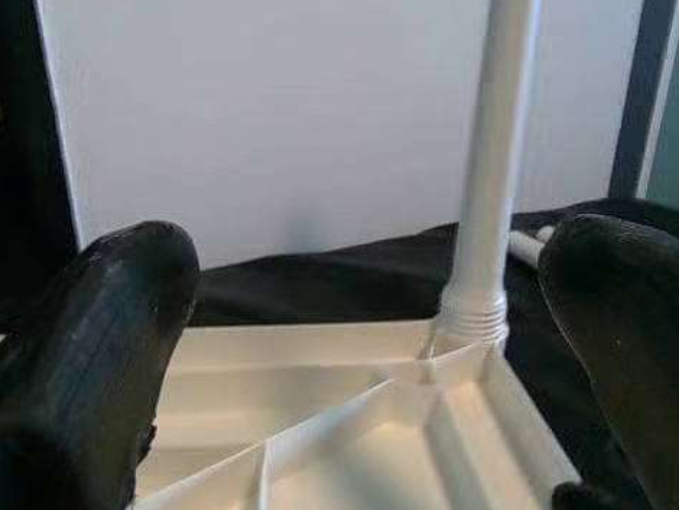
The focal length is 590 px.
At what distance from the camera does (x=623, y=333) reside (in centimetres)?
8.0

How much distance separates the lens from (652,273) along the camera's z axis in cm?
7.6

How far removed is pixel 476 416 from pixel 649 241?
0.753 feet

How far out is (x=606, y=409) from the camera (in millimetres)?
85

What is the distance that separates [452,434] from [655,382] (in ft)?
0.729

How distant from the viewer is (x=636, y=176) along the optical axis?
0.956 m

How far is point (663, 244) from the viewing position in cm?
7.9

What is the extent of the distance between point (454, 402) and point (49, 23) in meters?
0.500

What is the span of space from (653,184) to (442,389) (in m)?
0.847

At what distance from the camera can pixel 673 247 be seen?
7.8cm

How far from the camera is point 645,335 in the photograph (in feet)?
0.247

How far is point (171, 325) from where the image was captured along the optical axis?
8.5 centimetres

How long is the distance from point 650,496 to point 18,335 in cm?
7.9

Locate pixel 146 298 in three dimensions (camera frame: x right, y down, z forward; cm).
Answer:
(-2.5, 0.6, 7.7)

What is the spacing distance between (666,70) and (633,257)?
997 millimetres

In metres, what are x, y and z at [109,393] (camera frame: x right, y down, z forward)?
(-0.026, 0.016, 0.066)

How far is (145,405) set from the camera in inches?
3.03

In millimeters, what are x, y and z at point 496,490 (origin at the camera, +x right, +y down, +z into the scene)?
(66, 99, 254)
